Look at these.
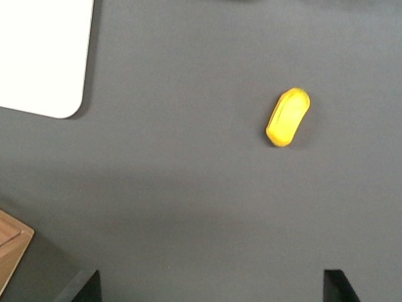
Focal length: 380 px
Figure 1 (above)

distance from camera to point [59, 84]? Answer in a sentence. It's roughly 57.0 centimeters from the lens.
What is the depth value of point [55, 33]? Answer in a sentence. I'd estimate 55.6 centimeters.
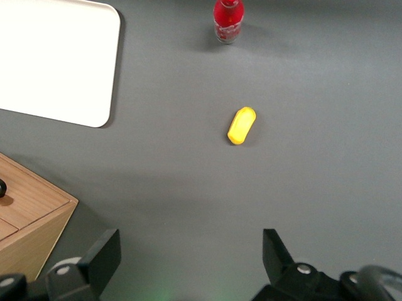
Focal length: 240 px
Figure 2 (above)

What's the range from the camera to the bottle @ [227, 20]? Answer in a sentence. It's roughly 38.9 centimeters from the lens.
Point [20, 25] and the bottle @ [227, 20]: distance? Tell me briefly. Roughly 47.3 centimeters.
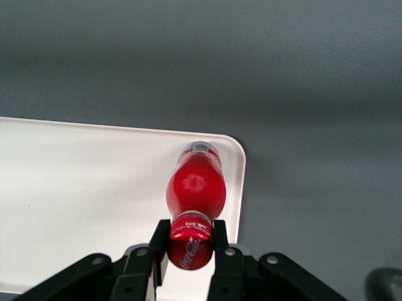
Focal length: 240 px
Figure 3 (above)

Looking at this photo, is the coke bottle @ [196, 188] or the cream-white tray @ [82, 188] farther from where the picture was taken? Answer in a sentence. The cream-white tray, it's more distant.
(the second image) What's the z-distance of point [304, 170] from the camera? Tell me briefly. Depth: 55.3 centimeters.
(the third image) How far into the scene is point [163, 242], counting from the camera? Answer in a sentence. Its depth is about 12.9 centimeters.
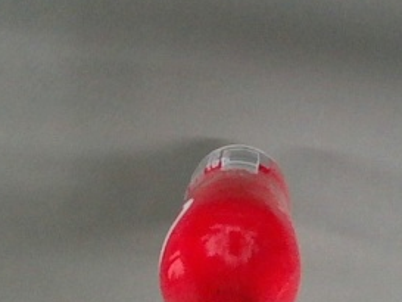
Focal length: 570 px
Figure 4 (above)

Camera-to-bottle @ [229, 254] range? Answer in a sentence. It's about 18.1 centimeters away.
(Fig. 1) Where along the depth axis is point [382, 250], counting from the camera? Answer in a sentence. It's 55.8 centimeters away.
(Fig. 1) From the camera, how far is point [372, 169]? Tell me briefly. Depth: 53.5 centimeters.
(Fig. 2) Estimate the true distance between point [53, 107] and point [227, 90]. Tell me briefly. Somewhere around 40.4 centimeters.
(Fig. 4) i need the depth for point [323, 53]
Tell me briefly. 34.7 centimeters, roughly.
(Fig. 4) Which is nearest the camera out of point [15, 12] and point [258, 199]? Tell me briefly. Point [258, 199], by the look of it.
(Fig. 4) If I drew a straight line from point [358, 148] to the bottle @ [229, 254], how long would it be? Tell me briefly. Somewhere around 20.3 centimeters.
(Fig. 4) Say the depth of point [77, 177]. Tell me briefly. Looks like 37.4 centimeters.
